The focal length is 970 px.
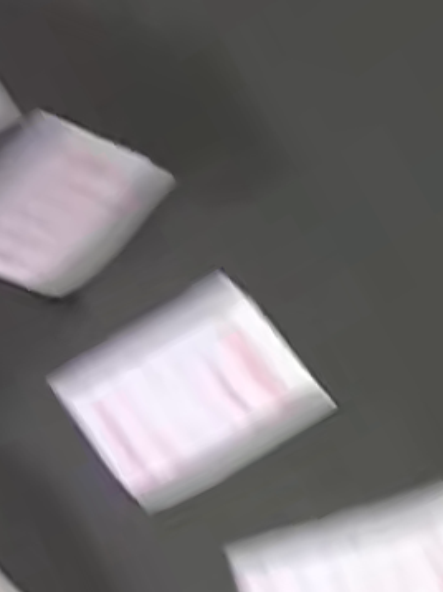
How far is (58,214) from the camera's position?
0.54 meters

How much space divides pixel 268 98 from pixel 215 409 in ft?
1.19

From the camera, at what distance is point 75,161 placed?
21.63 inches

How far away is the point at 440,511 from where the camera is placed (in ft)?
1.41

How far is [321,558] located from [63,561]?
5.56 inches

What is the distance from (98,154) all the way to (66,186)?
2.6 cm

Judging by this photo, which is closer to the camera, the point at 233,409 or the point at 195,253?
the point at 233,409

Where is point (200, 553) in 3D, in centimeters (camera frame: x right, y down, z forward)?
(-1.1, 13.4, 50.1)

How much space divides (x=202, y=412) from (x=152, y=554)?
8.3 centimetres

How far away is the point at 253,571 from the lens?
421mm

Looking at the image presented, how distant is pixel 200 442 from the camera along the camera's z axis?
46.9cm

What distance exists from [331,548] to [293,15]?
443mm

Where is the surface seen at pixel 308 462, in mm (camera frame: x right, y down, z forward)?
(46, 88, 510)

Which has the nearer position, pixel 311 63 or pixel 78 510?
pixel 78 510

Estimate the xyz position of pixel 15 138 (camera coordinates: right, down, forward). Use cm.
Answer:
(-11.9, -9.1, 56.8)

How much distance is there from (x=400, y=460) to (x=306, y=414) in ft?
0.25

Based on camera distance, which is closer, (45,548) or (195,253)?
(45,548)

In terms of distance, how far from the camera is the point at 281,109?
78.7cm

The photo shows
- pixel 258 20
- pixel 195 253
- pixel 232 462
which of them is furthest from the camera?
pixel 258 20

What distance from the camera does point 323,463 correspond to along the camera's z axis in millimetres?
509

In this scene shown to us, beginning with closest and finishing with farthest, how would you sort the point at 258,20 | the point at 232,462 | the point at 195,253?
the point at 232,462 → the point at 195,253 → the point at 258,20

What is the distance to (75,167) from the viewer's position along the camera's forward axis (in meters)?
0.55

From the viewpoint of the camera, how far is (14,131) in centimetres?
57.3
